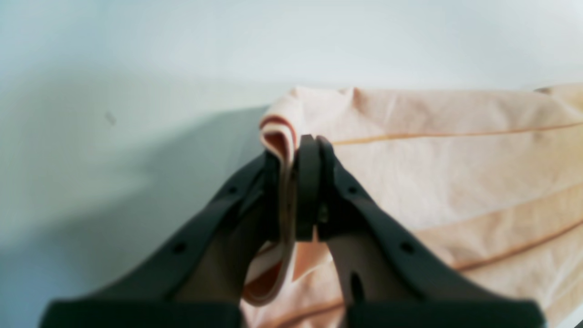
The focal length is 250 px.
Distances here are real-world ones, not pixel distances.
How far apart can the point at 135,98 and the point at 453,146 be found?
18.6 cm

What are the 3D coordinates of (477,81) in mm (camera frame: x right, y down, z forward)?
(127, -60, 173)

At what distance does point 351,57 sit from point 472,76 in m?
0.093

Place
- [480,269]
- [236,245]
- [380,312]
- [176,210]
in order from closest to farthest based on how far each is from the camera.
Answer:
[380,312]
[236,245]
[176,210]
[480,269]

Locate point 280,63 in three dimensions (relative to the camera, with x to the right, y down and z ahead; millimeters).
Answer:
(-9, -57, 137)

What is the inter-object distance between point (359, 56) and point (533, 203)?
17.2 centimetres

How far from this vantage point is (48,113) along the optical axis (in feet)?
0.373

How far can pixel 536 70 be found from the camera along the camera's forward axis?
189 millimetres

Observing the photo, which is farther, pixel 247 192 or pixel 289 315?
pixel 289 315

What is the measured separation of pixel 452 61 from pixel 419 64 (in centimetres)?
2.8

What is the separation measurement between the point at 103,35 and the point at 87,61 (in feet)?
0.049

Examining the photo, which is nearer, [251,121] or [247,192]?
[247,192]

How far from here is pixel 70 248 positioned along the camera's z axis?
0.114 meters

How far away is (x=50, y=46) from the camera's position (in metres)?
0.114

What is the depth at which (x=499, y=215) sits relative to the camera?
17.4cm

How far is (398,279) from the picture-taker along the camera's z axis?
0.054m

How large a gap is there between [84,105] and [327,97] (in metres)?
0.122

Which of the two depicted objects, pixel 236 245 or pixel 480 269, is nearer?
pixel 236 245

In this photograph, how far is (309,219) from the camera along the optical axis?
9.4cm

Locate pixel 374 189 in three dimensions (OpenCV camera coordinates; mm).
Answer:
(46, 13, 145)

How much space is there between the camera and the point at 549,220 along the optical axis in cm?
18.7

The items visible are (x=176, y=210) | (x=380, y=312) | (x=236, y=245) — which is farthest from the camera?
(x=176, y=210)

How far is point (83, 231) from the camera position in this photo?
115mm
